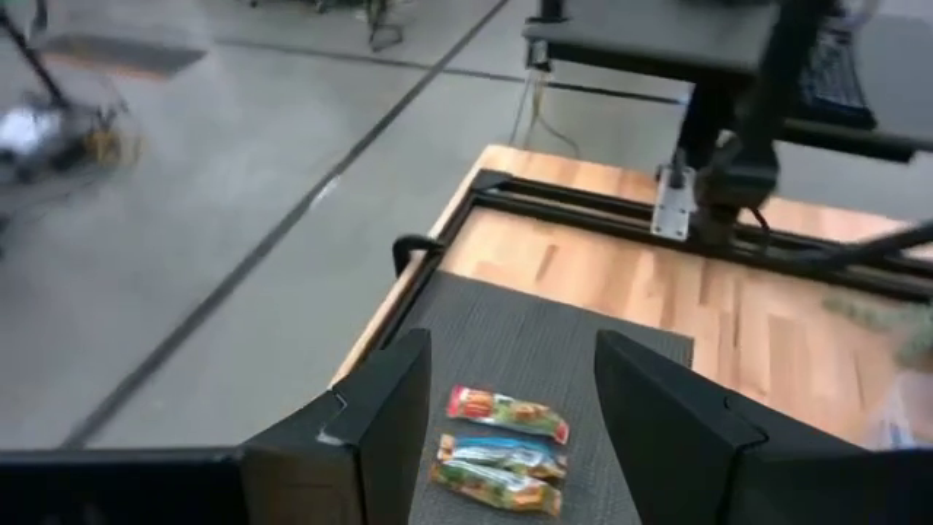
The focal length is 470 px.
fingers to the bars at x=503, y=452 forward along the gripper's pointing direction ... 295 millimetres
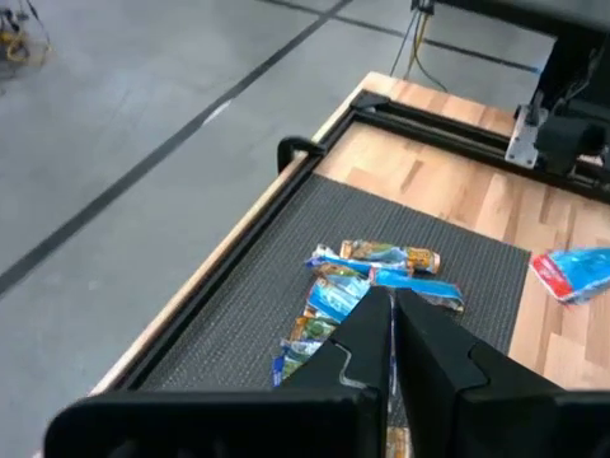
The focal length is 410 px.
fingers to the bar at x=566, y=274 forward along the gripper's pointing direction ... 126 millimetres
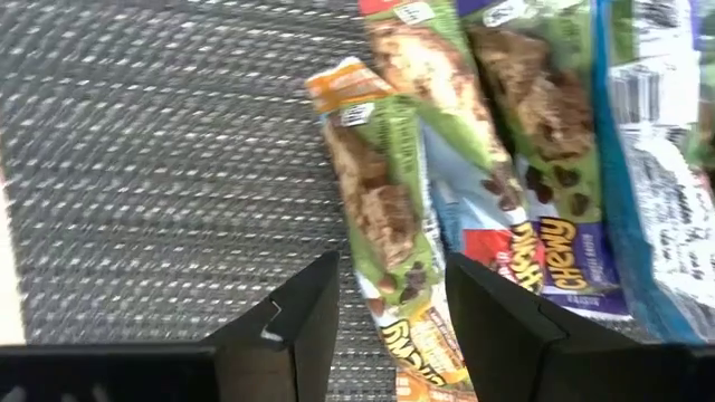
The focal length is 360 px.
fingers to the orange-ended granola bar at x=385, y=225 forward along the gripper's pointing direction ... 7 millimetres
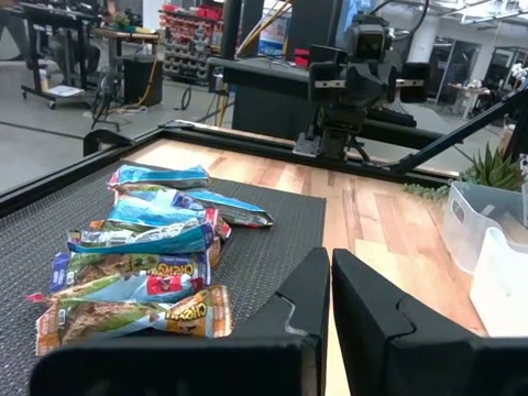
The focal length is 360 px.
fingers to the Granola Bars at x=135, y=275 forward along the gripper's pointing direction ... 196 millimetres
